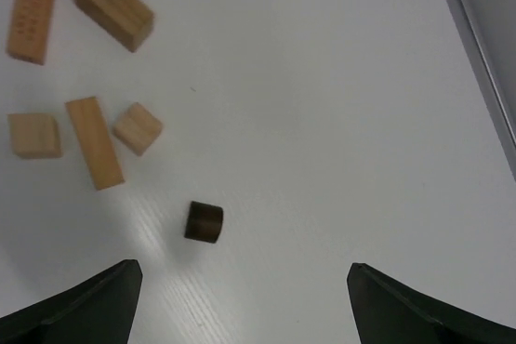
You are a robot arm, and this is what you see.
> Holding the tan cube @ (x=34, y=130) still, which way must the gripper be shifted, right or left as the camera sees it, to end up at the tan cube @ (x=34, y=130)?
A) left
B) right
A)
> If the next step is grabbing the tan cube @ (x=34, y=130), which way, right or left in the camera image, should the gripper head?
A) right
B) left
B)
